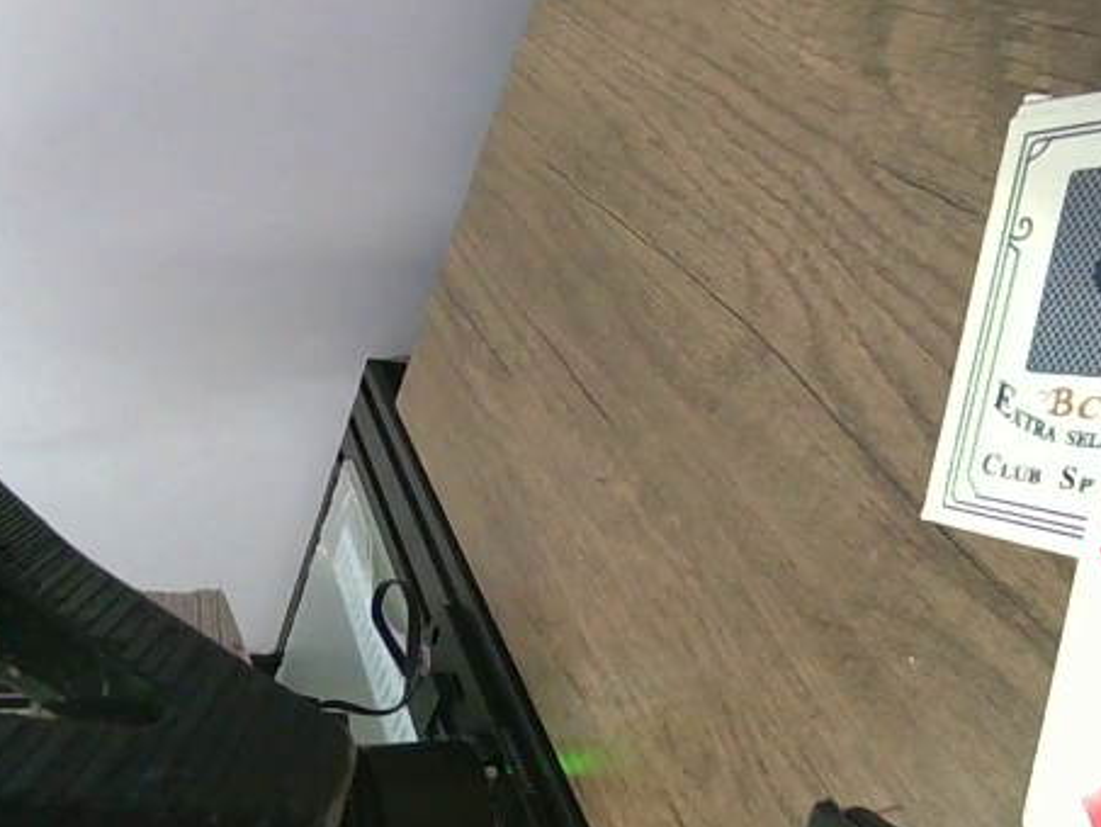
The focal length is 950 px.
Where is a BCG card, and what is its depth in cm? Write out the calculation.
Location: (1094, 336)
Opposite edges: (1075, 100), (1075, 550)
Span in the image = 550 - 100 = 450 px
Real span: about 9.0 cm
Depth = focal length * real span / span in the image = 950 * 9.0 / 450 = 19.0 cm
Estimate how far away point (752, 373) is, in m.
0.295
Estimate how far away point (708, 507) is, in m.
0.311
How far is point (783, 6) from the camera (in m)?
0.290
